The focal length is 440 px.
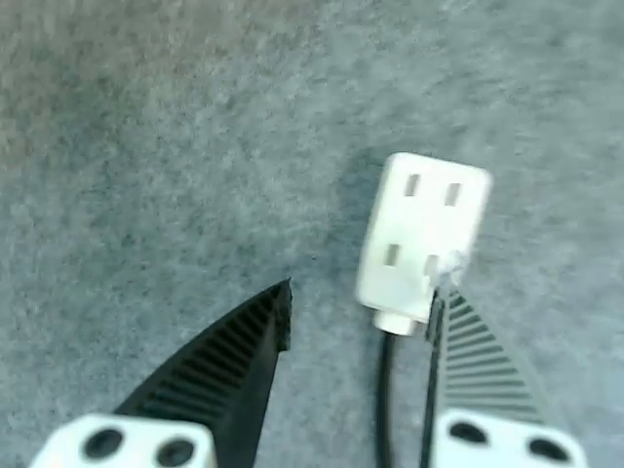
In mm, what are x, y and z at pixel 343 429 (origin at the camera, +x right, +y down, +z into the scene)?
(12, 69, 158)

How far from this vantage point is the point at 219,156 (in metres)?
0.17

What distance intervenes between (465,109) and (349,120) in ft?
0.13

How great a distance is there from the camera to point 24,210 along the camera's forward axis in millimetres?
188

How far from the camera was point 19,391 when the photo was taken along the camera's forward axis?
0.19 meters

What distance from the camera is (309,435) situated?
0.16m

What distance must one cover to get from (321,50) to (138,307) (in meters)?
0.12

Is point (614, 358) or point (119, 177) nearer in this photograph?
point (614, 358)

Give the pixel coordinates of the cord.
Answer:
(387, 400)

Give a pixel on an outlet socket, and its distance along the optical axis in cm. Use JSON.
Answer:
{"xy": [422, 232], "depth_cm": 13.9}

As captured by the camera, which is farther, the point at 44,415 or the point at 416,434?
the point at 44,415

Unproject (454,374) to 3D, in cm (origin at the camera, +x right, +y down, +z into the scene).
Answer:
(3.0, 2.9, 9.1)

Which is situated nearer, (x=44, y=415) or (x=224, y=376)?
(x=224, y=376)

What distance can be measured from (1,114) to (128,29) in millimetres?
70

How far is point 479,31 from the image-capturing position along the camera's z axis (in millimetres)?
145

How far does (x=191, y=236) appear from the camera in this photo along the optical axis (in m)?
0.17

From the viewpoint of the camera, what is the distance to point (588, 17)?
0.14m

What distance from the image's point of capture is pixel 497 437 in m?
0.07

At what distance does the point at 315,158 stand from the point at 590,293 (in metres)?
0.10
